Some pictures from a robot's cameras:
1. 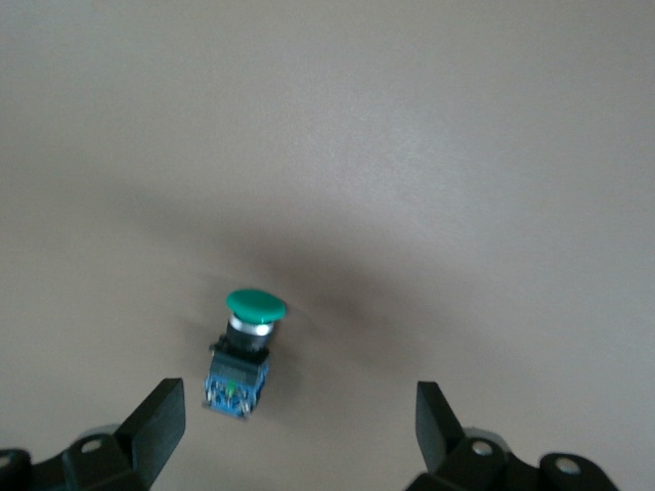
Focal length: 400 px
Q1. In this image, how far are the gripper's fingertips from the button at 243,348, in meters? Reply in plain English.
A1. My estimate: 0.096m.

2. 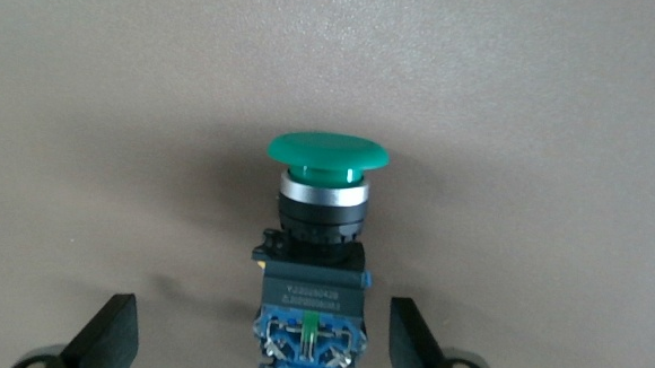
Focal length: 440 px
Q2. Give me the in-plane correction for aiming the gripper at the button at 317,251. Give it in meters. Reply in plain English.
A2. 0.017m to the right and 0.031m up to line up with the button at 317,251.

